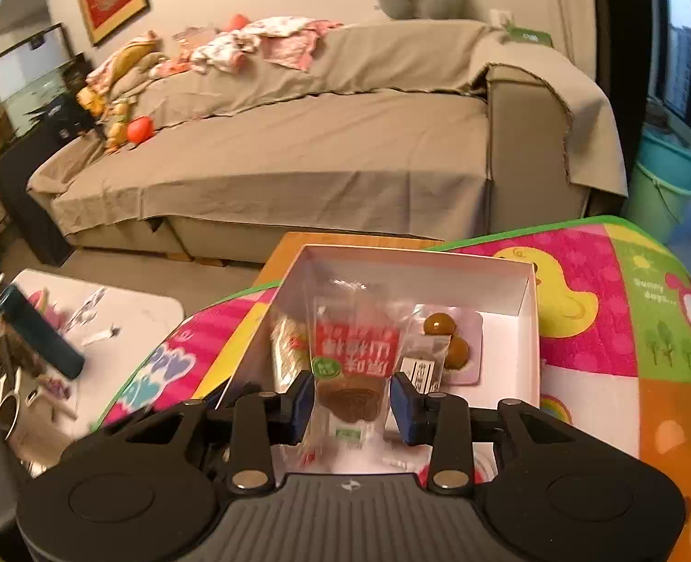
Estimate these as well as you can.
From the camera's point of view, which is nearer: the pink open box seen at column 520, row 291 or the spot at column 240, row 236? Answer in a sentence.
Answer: For the pink open box seen at column 520, row 291 versus the spot at column 240, row 236, closer to the camera is the pink open box seen at column 520, row 291.
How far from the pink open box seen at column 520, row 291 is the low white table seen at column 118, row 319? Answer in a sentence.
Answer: The vector from the low white table seen at column 118, row 319 to the pink open box seen at column 520, row 291 has a length of 684 millimetres.
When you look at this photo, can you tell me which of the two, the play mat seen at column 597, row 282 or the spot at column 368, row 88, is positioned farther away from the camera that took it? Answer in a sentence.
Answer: Between the play mat seen at column 597, row 282 and the spot at column 368, row 88, the greater distance from the camera belongs to the spot at column 368, row 88.
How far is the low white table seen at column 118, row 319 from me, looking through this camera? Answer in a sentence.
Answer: The low white table seen at column 118, row 319 lies at roughly 572 millimetres from the camera.
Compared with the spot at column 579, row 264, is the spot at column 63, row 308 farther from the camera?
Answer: Yep
